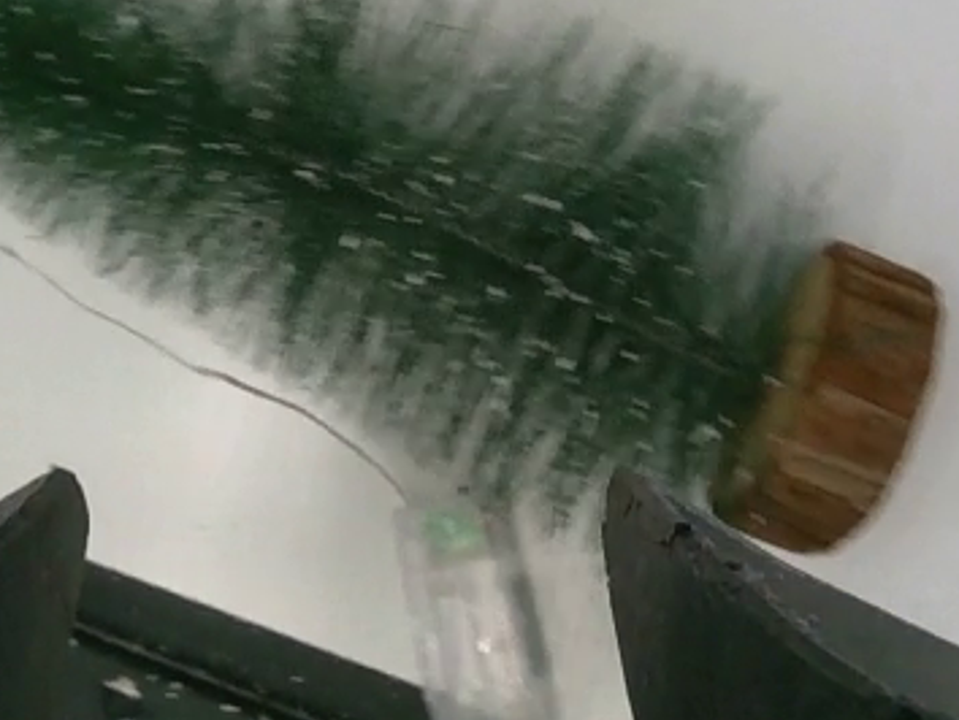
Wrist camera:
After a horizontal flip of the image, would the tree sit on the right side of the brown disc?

Yes

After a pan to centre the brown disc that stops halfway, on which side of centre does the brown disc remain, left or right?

Right

